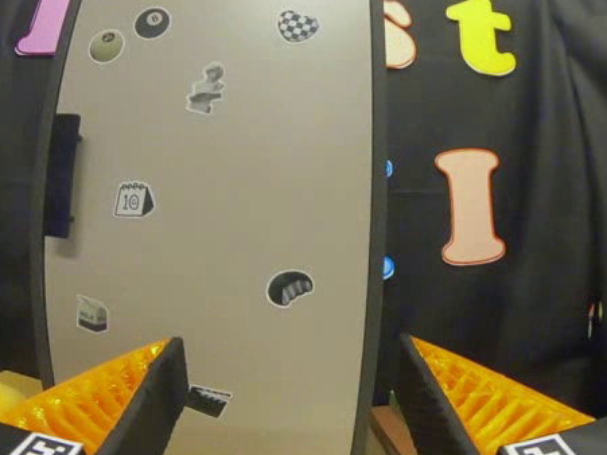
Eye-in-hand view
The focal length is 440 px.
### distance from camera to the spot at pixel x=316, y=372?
The estimated depth of the spot at pixel x=316, y=372 from the camera is 44.5 cm.

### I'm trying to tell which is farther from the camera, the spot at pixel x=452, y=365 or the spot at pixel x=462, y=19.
Comparing the spot at pixel x=462, y=19 and the spot at pixel x=452, y=365, the more distant object is the spot at pixel x=462, y=19.

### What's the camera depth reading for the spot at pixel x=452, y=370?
The spot at pixel x=452, y=370 is at a depth of 13.0 cm.

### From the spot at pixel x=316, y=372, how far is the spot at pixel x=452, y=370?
In the real scene, the spot at pixel x=316, y=372 and the spot at pixel x=452, y=370 are separated by 34.1 cm, point to point.

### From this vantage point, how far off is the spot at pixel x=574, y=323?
From where the picture was taken, the spot at pixel x=574, y=323 is about 81.9 cm away.

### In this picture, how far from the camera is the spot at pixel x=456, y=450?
The distance between the lens and the spot at pixel x=456, y=450 is 9.1 cm.

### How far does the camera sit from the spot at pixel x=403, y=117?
From the viewpoint of this photo, the spot at pixel x=403, y=117 is 97.7 cm away.

